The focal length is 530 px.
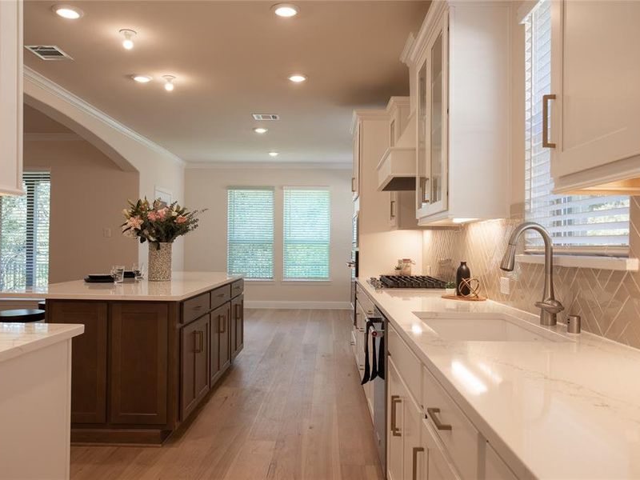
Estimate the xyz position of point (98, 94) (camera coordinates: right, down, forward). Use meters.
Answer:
(-2.13, -1.40, 5.08)

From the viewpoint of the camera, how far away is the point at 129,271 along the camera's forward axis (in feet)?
14.8

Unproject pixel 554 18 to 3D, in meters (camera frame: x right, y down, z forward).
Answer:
(0.63, -0.59, 1.42)

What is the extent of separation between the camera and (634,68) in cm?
106

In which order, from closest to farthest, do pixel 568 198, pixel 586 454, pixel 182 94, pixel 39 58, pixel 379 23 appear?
pixel 586 454 → pixel 568 198 → pixel 379 23 → pixel 39 58 → pixel 182 94

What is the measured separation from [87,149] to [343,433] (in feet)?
18.2

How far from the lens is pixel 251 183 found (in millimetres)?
9209

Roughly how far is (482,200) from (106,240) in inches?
231

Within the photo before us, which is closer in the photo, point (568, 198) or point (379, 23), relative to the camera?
point (568, 198)

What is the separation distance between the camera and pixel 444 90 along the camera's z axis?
2.48m

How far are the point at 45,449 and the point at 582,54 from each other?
1.91 m

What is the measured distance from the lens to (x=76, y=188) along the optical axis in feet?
23.2

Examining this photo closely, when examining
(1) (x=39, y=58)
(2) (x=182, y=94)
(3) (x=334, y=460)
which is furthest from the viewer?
(2) (x=182, y=94)

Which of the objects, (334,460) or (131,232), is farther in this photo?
(131,232)

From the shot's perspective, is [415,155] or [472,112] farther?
[415,155]

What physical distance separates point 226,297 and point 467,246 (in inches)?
82.3

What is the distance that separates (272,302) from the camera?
359 inches

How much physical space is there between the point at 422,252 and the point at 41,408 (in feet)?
11.9

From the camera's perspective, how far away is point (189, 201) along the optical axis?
922 cm

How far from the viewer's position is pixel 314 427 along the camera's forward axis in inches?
133

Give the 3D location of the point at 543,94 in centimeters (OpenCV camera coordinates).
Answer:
(89, -58, 210)

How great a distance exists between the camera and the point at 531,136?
7.27ft

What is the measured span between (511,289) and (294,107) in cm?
366
